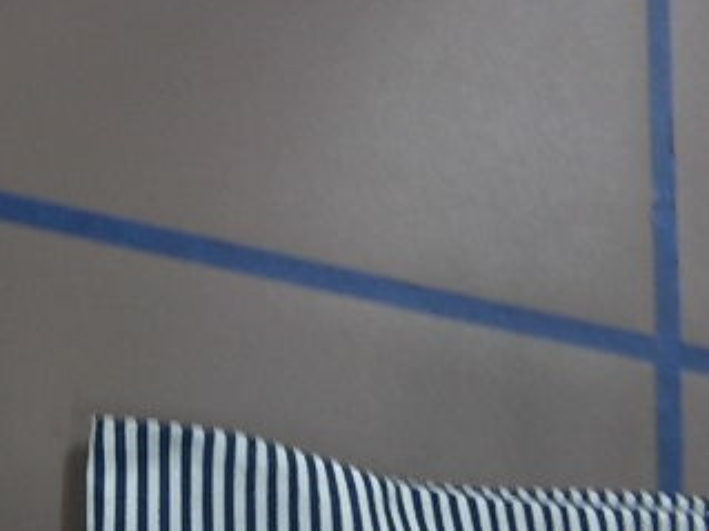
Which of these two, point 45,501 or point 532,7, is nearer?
point 45,501

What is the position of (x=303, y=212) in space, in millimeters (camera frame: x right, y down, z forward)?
(-17, -18, 351)

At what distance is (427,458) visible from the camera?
0.33 meters

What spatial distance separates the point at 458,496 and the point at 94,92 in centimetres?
17.9

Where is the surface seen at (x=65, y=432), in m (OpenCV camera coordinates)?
(-0.086, 0.049, 0.298)

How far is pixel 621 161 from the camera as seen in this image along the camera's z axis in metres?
0.40

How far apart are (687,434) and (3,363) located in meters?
0.23

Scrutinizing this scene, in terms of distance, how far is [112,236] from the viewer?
0.33 m

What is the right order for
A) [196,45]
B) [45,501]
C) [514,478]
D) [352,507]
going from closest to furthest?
[45,501] < [352,507] < [514,478] < [196,45]

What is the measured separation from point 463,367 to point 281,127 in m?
0.10

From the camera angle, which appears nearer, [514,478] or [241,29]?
[514,478]

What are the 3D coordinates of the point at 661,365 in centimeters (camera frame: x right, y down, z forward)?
(10.5, 3.5, 36.8)

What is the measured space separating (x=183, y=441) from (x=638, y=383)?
0.16m

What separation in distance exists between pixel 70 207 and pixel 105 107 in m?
0.04

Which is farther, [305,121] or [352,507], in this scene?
[305,121]

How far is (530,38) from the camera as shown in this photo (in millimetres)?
408

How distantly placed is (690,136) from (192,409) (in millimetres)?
221

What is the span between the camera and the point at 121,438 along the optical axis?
11.82 inches

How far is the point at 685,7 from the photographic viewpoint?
436 millimetres

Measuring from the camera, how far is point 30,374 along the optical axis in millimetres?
302

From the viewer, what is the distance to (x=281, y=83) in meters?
0.37

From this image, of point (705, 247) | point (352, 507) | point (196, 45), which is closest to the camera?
point (352, 507)

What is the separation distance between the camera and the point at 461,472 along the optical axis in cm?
33.1
